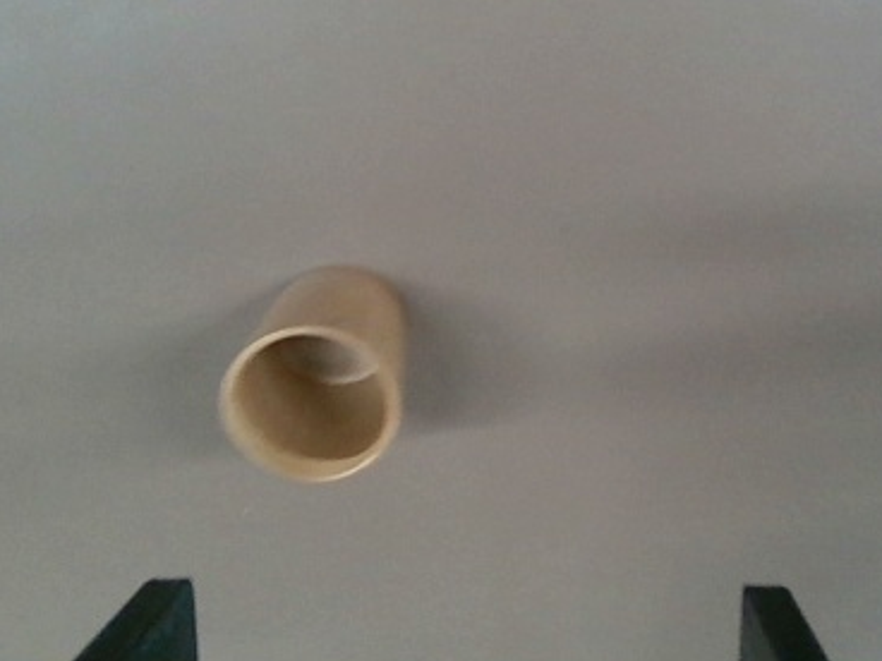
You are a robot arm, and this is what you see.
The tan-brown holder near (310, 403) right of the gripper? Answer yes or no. no
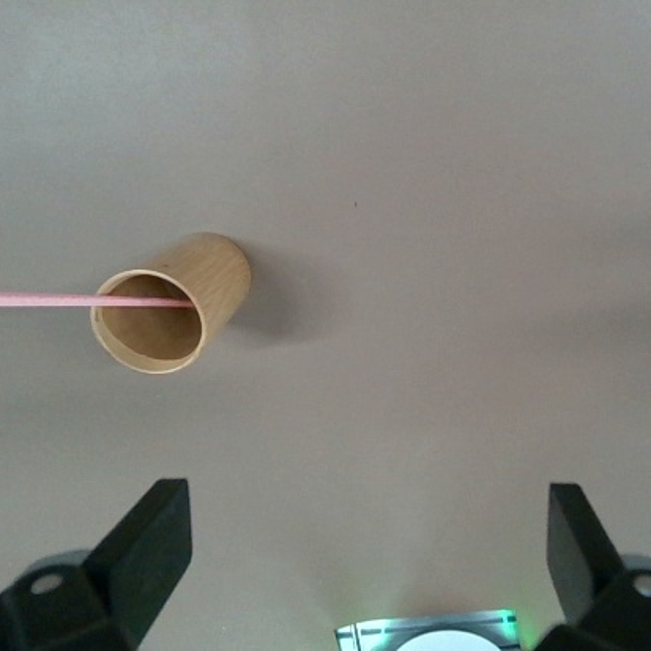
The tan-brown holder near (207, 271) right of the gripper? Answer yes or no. no
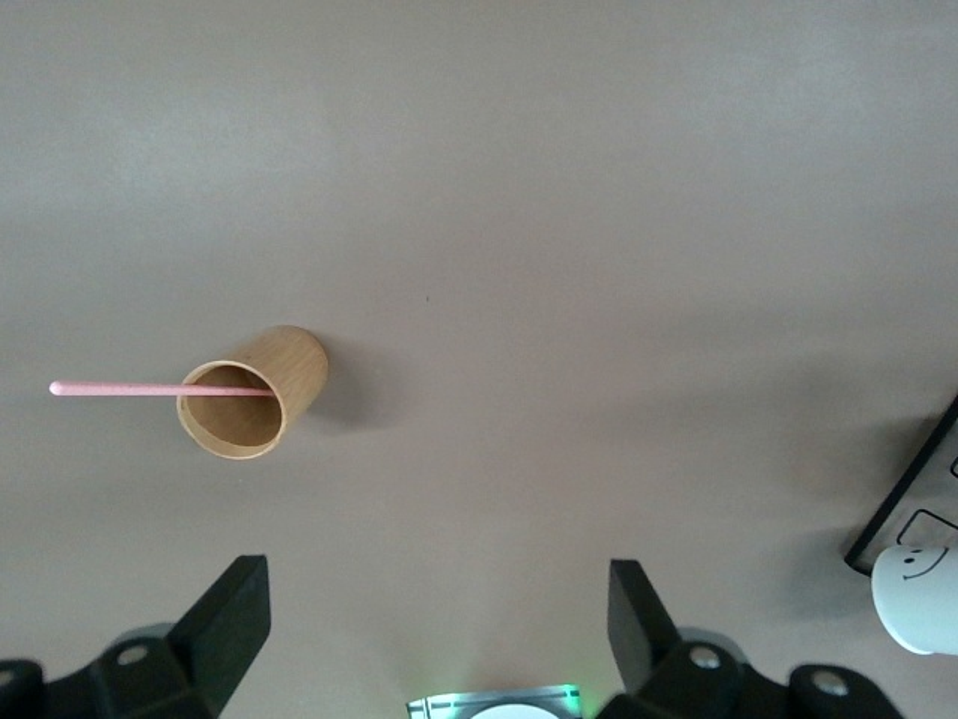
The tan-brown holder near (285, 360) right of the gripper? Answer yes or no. no
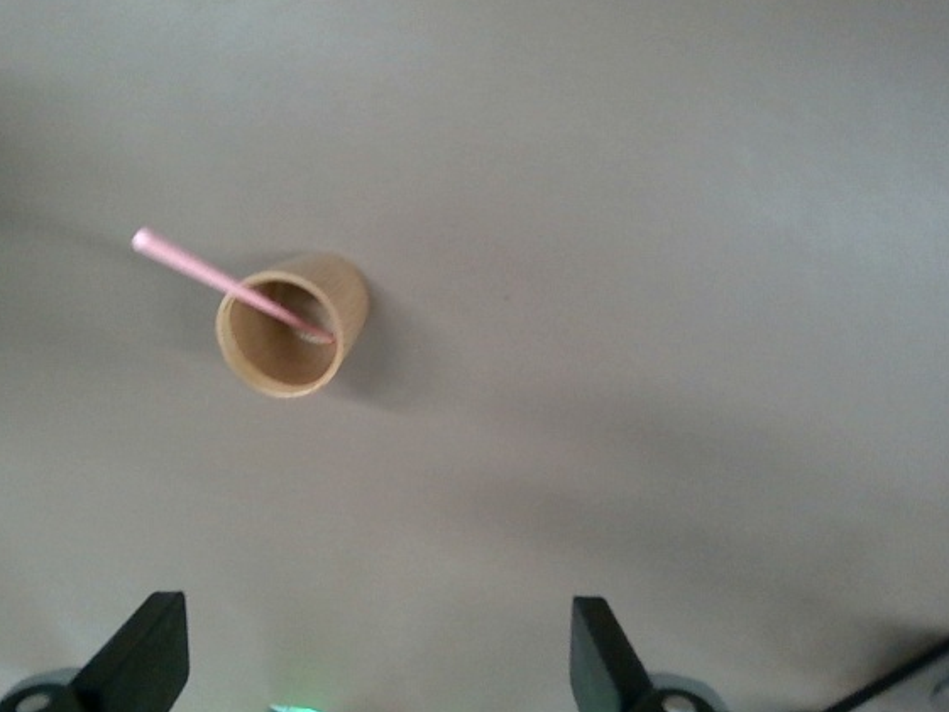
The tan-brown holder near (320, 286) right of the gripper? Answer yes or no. no
